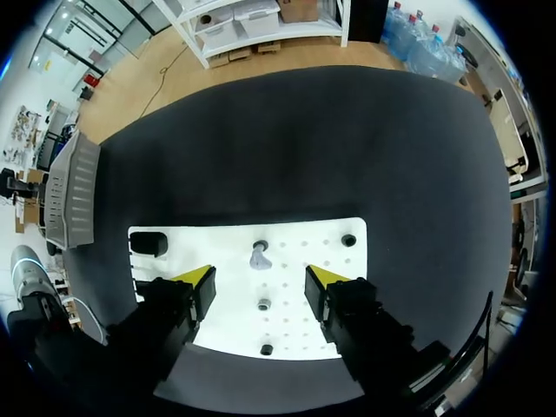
> Is it the case that the surface at (327, 133) is closer to the camera than the surface at (179, 188)?
Yes
> Next: the surface at (261, 163) or the surface at (360, 193), which is closer to the camera? Answer in a sentence.
Between the surface at (360, 193) and the surface at (261, 163), the nearer to the camera turns out to be the surface at (360, 193).
> What distance separates the surface at (327, 133) from the surface at (360, 193)? A rough figure will do. Answer in a sentence.
The distance separating the surface at (327, 133) and the surface at (360, 193) is roughly 7 centimeters.
> Distance, the surface at (179, 188) to the surface at (422, 169)? A rough figure will do. Answer in a sentence.
The Euclidean distance from the surface at (179, 188) to the surface at (422, 169) measures 29 centimeters.
> Find out if the surface at (219, 282) is farther than 8 centimeters from the camera
Yes
